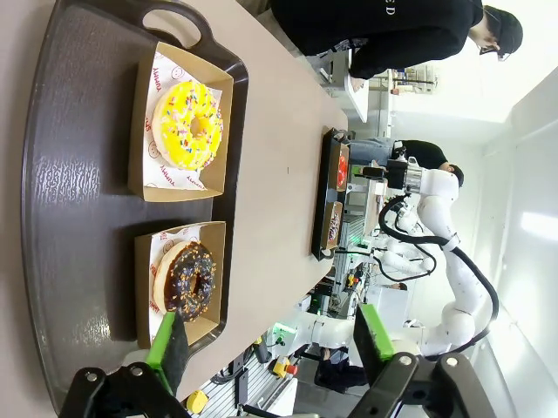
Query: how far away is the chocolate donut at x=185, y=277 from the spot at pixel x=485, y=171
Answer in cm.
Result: Approx. 516 centimetres
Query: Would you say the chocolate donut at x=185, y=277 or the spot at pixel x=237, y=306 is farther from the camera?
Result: The spot at pixel x=237, y=306
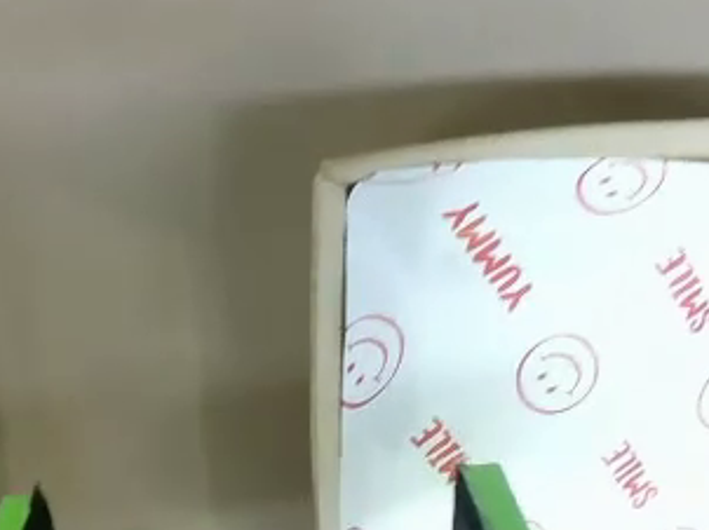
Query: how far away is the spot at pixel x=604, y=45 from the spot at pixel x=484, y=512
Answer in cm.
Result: Approx. 9 centimetres
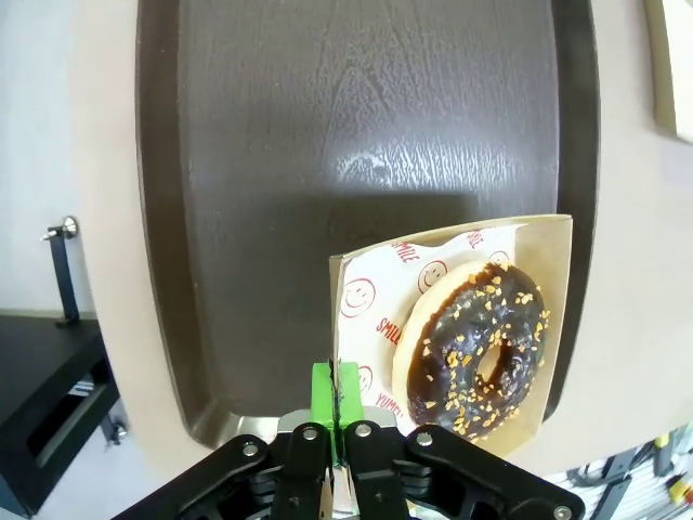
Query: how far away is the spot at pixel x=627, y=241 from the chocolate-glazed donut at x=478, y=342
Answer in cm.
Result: Approx. 20 centimetres
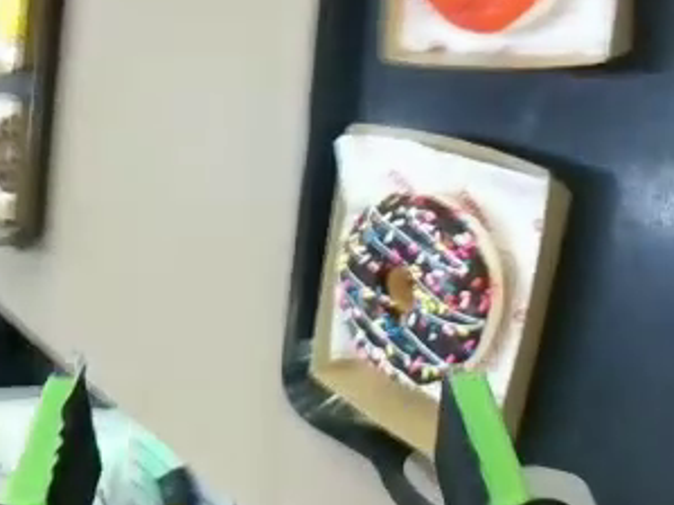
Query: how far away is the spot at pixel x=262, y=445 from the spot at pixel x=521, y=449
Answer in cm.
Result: Approx. 23 centimetres
